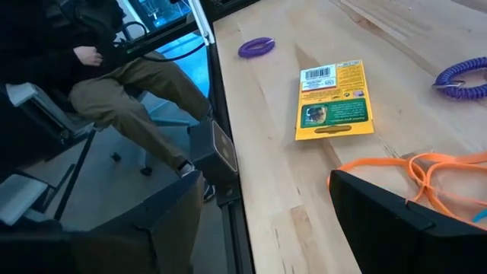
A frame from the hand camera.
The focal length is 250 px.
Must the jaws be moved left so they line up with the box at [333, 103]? No
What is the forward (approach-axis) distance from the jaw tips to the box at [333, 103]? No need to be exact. I'd say 0.15 m.
